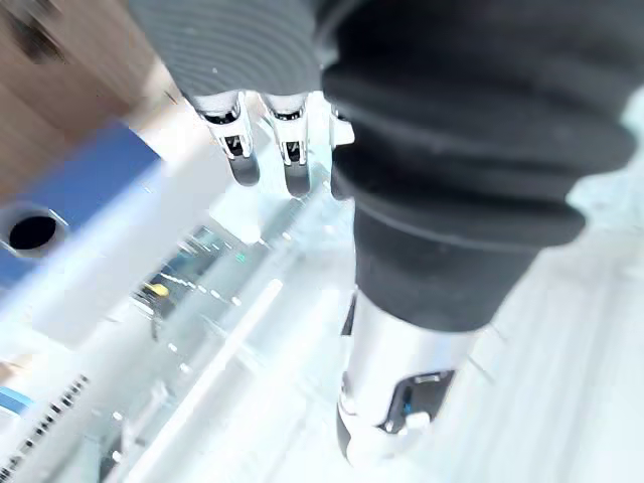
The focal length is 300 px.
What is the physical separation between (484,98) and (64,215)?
0.207 metres

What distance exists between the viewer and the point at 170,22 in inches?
2.26

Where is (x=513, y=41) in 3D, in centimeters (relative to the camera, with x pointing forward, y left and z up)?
(4.4, -2.6, 3.0)

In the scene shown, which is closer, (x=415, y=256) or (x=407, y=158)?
(x=407, y=158)

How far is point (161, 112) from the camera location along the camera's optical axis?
0.302 metres

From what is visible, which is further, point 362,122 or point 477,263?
point 477,263

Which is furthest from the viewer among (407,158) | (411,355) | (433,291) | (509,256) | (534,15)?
(411,355)

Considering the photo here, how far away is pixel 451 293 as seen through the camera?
0.147 meters

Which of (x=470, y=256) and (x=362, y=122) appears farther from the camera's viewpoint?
(x=470, y=256)

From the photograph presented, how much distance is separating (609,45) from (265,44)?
53mm

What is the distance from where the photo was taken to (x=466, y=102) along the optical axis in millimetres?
51

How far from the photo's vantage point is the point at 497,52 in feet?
0.149

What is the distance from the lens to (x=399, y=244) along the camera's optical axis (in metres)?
0.135

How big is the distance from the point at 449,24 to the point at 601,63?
0.022 meters

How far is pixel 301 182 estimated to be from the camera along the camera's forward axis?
20.3 centimetres

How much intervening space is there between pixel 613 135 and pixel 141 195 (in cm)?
22.5

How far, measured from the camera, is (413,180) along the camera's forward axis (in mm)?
98

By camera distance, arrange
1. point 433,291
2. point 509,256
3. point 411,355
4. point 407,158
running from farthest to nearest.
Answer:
point 411,355
point 433,291
point 509,256
point 407,158

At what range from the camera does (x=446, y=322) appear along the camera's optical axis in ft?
0.555

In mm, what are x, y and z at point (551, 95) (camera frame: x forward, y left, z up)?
(48, -35, 24)

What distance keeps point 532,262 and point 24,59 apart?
15.58 inches

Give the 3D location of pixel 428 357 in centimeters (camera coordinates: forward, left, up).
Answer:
(20.7, -6.6, -7.2)
